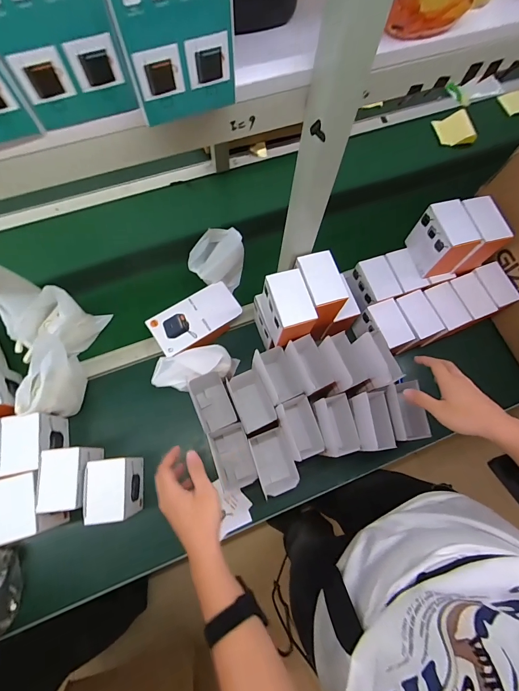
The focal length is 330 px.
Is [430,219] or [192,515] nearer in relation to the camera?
[192,515]

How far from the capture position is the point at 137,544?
673mm

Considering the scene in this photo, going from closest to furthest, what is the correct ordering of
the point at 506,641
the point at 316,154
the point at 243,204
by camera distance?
the point at 506,641 < the point at 316,154 < the point at 243,204

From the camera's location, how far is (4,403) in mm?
599

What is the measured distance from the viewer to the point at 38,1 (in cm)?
22.3

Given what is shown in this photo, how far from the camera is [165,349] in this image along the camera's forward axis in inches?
27.15

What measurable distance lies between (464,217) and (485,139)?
24.50 inches

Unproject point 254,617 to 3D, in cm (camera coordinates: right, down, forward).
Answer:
(-0.6, 32.1, 39.5)

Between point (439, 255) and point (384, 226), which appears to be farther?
point (384, 226)

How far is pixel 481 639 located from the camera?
23.9 centimetres

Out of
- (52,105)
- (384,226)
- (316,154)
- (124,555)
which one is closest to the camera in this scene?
(52,105)

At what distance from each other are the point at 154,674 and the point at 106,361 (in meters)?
1.002

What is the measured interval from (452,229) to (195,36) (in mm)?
537

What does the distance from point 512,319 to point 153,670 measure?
1402 millimetres

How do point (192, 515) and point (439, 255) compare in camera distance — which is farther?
point (439, 255)

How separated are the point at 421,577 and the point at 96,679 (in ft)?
3.681

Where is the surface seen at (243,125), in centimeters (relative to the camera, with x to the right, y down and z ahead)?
(-1.8, -23.9, 36.3)

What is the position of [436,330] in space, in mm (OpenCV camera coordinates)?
(359, -30, 677)

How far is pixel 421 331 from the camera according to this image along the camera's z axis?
67.4 cm

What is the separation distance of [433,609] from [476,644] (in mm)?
36

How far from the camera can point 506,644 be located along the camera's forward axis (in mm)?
226

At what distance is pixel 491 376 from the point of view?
33.01 inches

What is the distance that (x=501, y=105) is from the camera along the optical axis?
1.019 metres
